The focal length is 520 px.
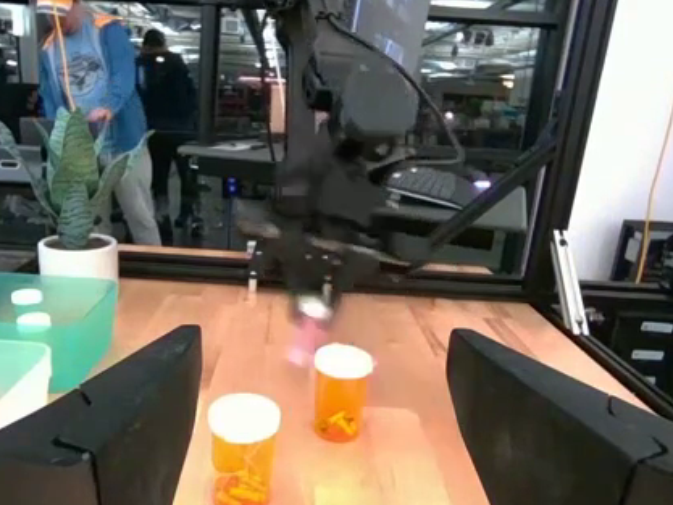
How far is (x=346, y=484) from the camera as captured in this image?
0.388 m

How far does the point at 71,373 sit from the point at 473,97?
9.858ft

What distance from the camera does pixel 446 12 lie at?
282.1 centimetres

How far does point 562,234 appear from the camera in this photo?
81.5cm

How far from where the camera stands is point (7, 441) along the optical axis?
0.057m

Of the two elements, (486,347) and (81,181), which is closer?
(486,347)

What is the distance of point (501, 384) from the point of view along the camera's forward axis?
0.283 ft

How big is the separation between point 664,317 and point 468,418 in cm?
90.3

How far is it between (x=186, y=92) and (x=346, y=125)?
269.0 cm

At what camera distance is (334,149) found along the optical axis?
0.441 meters

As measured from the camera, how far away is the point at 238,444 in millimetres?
321

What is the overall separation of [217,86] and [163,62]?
39.5cm

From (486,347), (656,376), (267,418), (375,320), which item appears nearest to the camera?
(486,347)

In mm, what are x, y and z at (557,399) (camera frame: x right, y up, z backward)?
(30, -20, -75)

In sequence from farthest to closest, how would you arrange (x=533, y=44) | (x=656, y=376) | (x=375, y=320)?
(x=533, y=44)
(x=656, y=376)
(x=375, y=320)

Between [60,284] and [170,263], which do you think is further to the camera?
[170,263]

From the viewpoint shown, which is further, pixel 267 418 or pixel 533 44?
pixel 533 44

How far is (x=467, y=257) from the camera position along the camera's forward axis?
3.680 feet

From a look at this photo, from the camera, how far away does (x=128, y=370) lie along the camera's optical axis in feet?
0.261

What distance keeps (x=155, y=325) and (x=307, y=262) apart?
26.1 centimetres

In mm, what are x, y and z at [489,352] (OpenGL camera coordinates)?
(26, -17, -93)

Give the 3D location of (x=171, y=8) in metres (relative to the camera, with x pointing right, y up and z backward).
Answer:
(-0.893, 1.317, -2.754)

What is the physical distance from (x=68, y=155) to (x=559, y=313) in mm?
723
